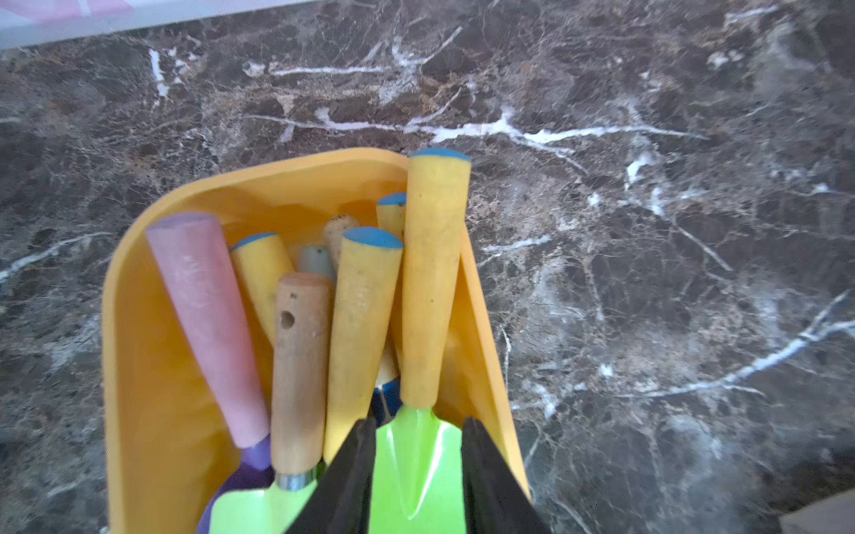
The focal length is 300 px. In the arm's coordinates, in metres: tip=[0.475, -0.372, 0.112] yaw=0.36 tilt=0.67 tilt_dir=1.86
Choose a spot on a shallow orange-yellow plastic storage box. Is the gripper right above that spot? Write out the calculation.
Shallow orange-yellow plastic storage box: at (170, 449)
Going straight down, the gripper lands at: (413, 407)
Offset right in the image ≈ -0.119 m
Offset up in the image ≈ -0.024 m
Image right, in the arm's axes = (cos(yaw), sin(yaw)) = (cos(0.36), sin(0.36)) = (0.936, 0.352)
Image up, in the arm's axes = (-sin(yaw), cos(yaw)) = (-0.352, 0.936)
Move = offset right × image right + offset up × image up = -0.119 × (0.936, 0.352) + (-0.024) × (-0.352, 0.936) = (-0.103, -0.064) m
New position = tip + move = (0.475, -0.372) + (-0.103, -0.064) = (0.372, -0.436) m
Length of the move = √((-0.103)² + (-0.064)²) = 0.121 m
Lined up (within 0.02 m)? 0.121 ≥ 0.02, so no
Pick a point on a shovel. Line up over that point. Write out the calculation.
Shovel: at (256, 510)
Going straight down, the gripper lands at: (413, 407)
Offset right in the image ≈ -0.070 m
Offset up in the image ≈ -0.044 m
Image right, in the arm's axes = (cos(yaw), sin(yaw)) = (cos(0.36), sin(0.36)) = (0.936, 0.352)
Image up, in the arm's axes = (-sin(yaw), cos(yaw)) = (-0.352, 0.936)
Move = offset right × image right + offset up × image up = -0.070 × (0.936, 0.352) + (-0.044) × (-0.352, 0.936) = (-0.050, -0.066) m
New position = tip + move = (0.475, -0.372) + (-0.050, -0.066) = (0.425, -0.438) m
Length of the move = √((-0.050)² + (-0.066)²) = 0.083 m
Lined up before moving (within 0.02 m)? 0.083 ≥ 0.02, so no
